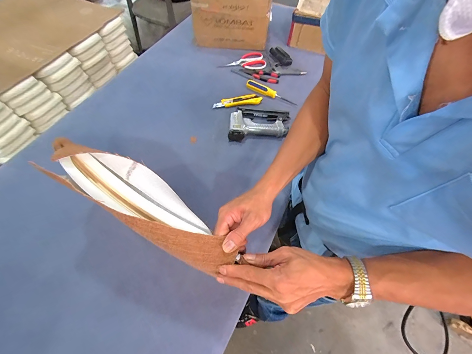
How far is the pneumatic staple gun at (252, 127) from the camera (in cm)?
70.7
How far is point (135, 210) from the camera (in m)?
0.328
